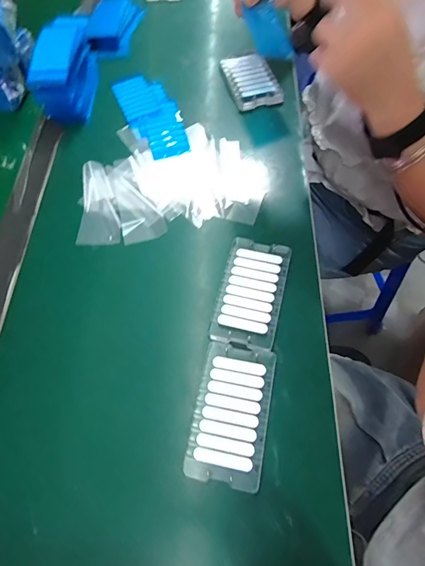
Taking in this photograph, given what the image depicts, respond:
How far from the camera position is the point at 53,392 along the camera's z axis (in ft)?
1.282

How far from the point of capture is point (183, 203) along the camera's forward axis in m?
0.467

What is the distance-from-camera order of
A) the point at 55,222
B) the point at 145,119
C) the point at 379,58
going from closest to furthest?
the point at 379,58
the point at 55,222
the point at 145,119

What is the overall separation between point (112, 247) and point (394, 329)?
0.955 meters

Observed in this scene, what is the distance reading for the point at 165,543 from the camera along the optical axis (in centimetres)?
35.7

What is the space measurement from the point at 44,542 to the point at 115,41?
0.694 meters

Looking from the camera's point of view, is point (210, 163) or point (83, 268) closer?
point (83, 268)

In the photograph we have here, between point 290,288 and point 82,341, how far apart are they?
9.51 inches

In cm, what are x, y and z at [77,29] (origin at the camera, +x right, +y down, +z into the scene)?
(-19.5, -36.6, 52.9)

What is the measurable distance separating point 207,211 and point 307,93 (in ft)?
1.008

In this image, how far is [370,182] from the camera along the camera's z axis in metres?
0.553

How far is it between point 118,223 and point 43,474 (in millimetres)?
282

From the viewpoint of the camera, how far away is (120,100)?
55.4 cm

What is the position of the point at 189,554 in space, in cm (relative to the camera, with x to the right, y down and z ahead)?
(-2.3, 26.3, 35.5)

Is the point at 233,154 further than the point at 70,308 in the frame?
Yes

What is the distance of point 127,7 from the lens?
0.646 meters

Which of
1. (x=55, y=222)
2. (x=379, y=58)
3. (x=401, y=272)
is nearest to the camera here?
(x=379, y=58)

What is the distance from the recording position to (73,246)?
0.445m

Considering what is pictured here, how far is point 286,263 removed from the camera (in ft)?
1.337

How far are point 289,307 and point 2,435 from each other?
311mm

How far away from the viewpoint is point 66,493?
352mm

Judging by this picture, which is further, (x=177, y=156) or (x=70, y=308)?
(x=177, y=156)

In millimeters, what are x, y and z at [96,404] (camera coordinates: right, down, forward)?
(-129, 134, 405)
